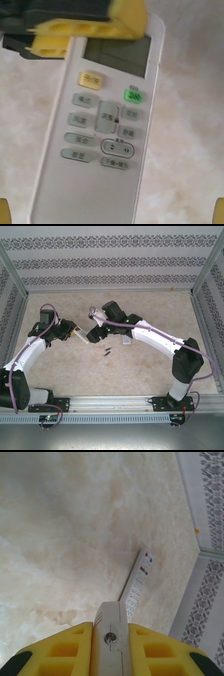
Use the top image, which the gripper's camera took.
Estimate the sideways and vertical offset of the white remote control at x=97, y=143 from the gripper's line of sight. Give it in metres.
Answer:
0.007 metres left and 0.000 metres up
